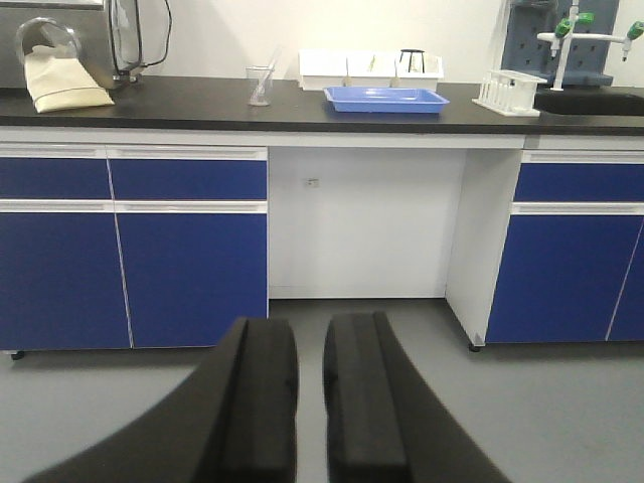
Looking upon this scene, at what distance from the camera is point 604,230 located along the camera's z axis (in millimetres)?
1386

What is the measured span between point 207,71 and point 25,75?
2.295 feet

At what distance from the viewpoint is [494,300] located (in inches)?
57.35

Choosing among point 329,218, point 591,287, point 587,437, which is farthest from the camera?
point 329,218

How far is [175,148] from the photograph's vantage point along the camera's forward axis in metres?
1.217

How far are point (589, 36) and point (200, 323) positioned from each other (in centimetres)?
158.8

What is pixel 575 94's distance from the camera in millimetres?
1749

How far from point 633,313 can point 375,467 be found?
5.737ft

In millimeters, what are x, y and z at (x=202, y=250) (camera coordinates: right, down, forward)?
(-283, 71, 1330)

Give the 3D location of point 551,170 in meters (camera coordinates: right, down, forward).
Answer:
(0.633, -0.138, 1.304)

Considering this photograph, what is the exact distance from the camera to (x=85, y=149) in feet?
3.944

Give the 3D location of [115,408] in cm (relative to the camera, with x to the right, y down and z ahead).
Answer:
(-50.8, 48.5, 132.4)

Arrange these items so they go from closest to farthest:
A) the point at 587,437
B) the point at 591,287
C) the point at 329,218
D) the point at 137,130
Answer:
the point at 137,130 → the point at 587,437 → the point at 591,287 → the point at 329,218

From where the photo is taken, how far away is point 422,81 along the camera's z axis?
162.3 centimetres

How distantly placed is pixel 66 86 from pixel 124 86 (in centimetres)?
36.2

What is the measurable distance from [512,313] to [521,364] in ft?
0.633

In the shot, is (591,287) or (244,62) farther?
(244,62)

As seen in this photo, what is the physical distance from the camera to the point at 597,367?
5.077 ft

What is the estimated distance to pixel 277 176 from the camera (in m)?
1.628

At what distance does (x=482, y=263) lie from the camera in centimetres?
151.9

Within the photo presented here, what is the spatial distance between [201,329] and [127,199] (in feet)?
1.393

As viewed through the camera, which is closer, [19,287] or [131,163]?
[131,163]

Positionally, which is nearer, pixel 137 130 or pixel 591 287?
pixel 137 130
